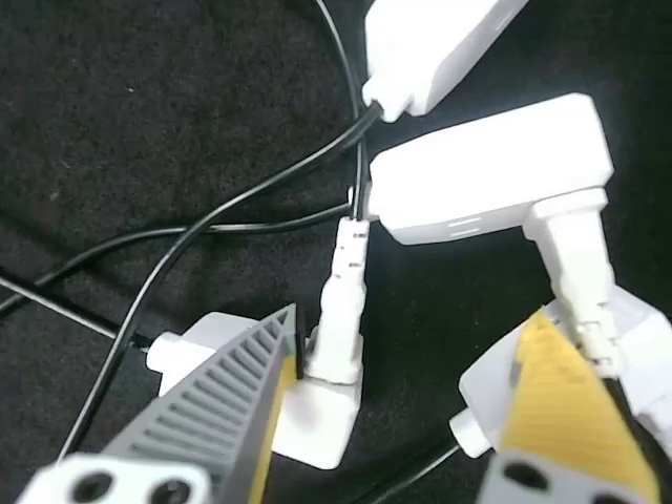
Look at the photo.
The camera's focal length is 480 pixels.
Input: How far away does the spot at (487,295) sit from the point where this was shot?
Output: 136 millimeters.
Input: What's the straight distance from the spot at (503,331) over to the spot at (487,280)?
Output: Estimated: 16 millimeters.
Input: Looking at this photo, what's the depth of the spot at (269,287)?
Output: Roughly 139 millimeters from the viewpoint.
Input: Looking at this photo, what's the depth of the spot at (487,280)?
Output: Depth: 135 millimeters.
